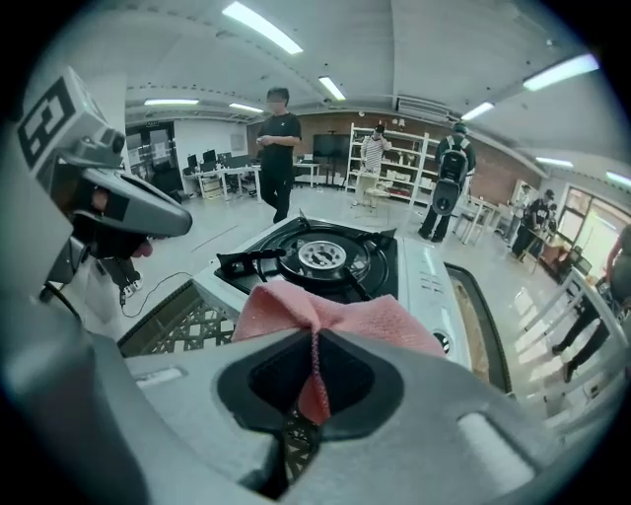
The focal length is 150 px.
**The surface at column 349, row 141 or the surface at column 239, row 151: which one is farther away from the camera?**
surface at column 239, row 151

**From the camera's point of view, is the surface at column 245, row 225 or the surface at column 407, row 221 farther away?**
surface at column 407, row 221

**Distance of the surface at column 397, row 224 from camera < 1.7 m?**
No

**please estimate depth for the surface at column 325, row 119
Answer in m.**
3.6

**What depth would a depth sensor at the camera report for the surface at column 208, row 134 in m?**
3.7

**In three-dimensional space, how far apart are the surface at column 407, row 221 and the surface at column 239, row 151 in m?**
6.5

